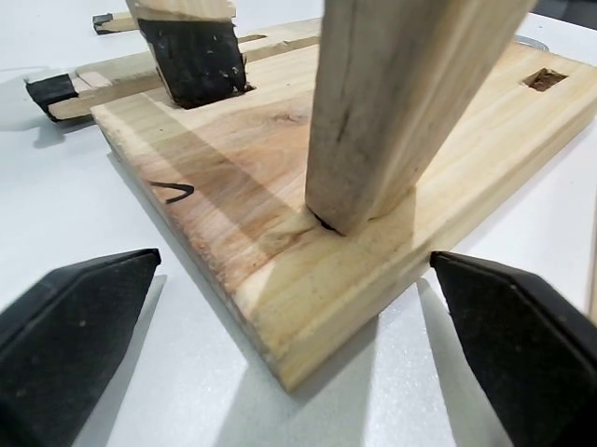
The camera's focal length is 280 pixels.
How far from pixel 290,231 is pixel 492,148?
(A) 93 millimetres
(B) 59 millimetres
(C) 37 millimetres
A
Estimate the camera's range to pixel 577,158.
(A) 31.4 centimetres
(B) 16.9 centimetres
B
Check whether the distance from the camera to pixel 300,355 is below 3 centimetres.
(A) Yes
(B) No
B
